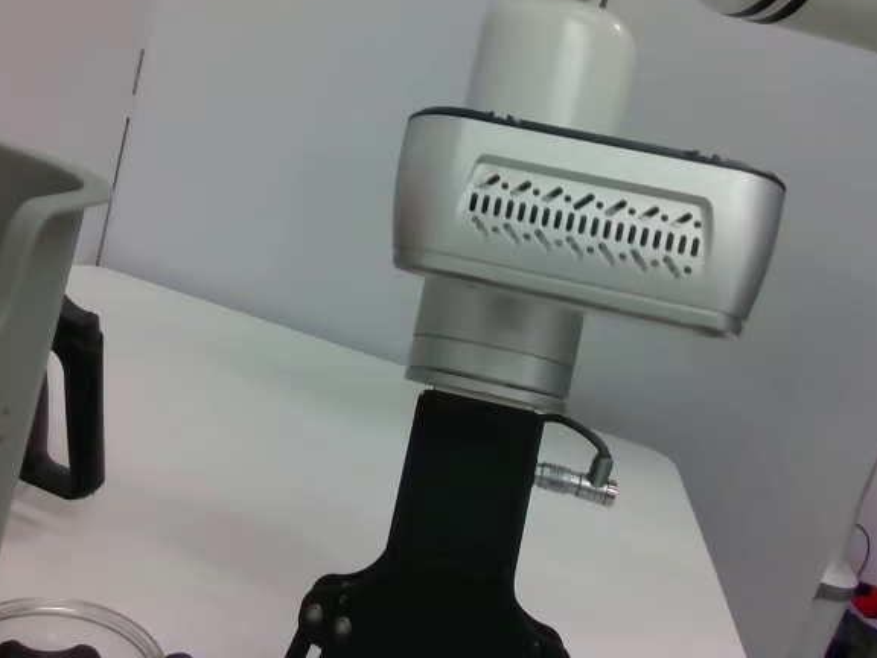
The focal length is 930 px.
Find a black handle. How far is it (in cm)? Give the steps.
Position in the image: (76, 344)
Edge pixels: (57, 495), (100, 325)
Span in the image = sqrt((100 - 57)^2 + (495 - 325)^2) = 175 px
True span ≈ 8.6 cm
Distance from the camera = focal length * true span / span in the image = 930 * 8.6 / 175 = 45.7 cm
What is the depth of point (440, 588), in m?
0.306
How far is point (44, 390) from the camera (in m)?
0.462
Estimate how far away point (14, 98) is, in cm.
70.7
